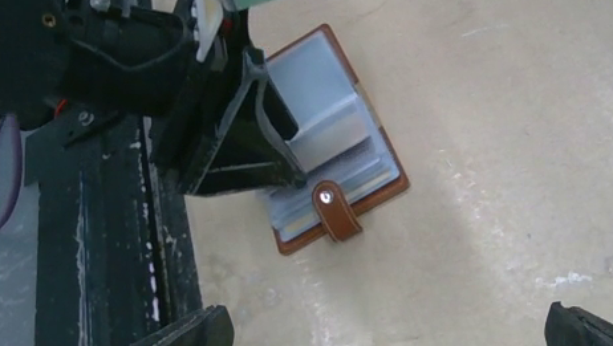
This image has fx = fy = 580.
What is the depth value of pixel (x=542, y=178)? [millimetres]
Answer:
Approximately 343 millimetres.
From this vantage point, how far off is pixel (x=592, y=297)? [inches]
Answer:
Roughly 11.6 inches.
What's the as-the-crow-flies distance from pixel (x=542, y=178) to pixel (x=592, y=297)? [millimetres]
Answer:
It's about 82 millimetres.
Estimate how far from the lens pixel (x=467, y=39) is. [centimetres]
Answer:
Around 42.6 centimetres.
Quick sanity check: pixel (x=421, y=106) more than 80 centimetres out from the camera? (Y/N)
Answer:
N
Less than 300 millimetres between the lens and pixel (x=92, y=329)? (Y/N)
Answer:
N
